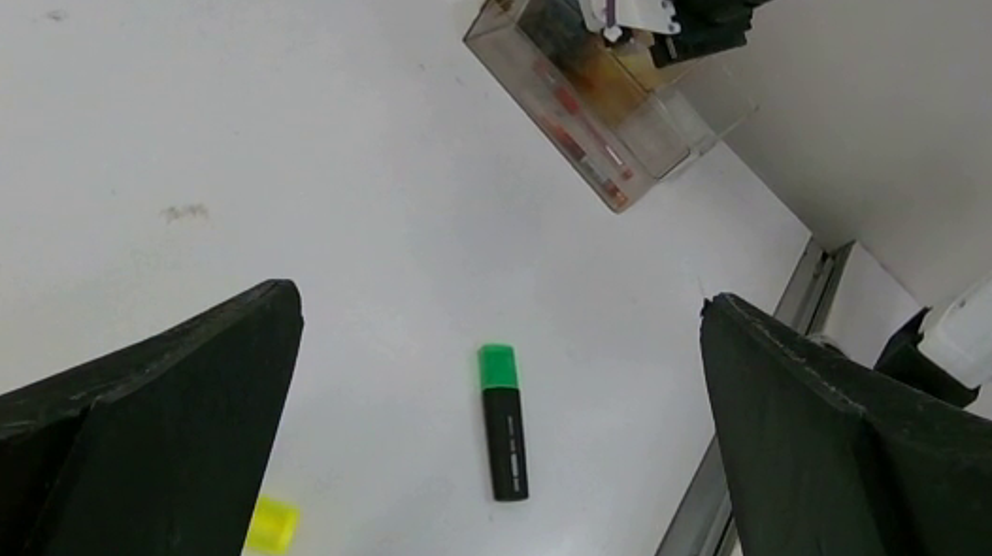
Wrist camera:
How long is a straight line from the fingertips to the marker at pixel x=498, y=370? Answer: The separation between the fingertips and the marker at pixel x=498, y=370 measures 37.3 cm.
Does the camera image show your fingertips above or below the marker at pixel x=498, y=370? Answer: The fingertips appear above the marker at pixel x=498, y=370 in the camera image.
